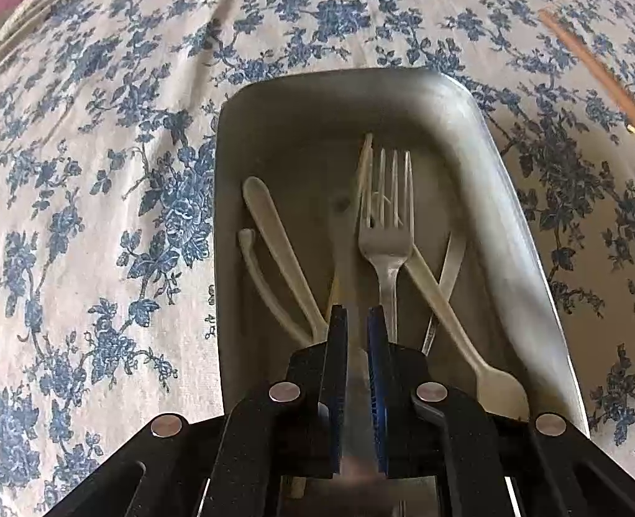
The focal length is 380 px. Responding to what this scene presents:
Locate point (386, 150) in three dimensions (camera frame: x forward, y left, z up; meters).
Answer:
(0.202, -0.037, 0.059)

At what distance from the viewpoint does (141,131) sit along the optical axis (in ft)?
0.748

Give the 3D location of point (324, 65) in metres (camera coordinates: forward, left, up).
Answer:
(0.247, -0.003, 0.136)

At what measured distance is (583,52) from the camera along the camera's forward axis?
0.260m

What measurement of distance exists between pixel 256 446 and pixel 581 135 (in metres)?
0.280

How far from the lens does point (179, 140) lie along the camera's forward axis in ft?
0.737

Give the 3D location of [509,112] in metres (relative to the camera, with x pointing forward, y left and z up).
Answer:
(0.226, -0.132, 0.099)

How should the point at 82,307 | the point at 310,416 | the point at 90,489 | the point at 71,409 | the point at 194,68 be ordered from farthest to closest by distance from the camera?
the point at 194,68 > the point at 82,307 > the point at 71,409 > the point at 310,416 > the point at 90,489

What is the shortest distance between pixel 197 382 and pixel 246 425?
10.8 cm

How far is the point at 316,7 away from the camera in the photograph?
280mm

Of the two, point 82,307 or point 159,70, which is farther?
point 159,70

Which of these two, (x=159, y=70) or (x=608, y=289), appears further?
(x=159, y=70)

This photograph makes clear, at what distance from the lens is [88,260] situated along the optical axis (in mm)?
195

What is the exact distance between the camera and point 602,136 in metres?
0.218

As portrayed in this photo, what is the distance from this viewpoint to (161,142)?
22.2cm

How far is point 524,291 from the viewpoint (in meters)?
0.141

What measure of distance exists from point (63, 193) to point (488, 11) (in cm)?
38.9

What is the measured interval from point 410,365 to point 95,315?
170 millimetres

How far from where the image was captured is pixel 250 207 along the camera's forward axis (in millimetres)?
196

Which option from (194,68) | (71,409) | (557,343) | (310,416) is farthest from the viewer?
(194,68)

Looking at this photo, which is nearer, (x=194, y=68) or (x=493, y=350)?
(x=493, y=350)

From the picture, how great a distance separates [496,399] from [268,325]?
10.6 cm

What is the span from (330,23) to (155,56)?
14.8cm
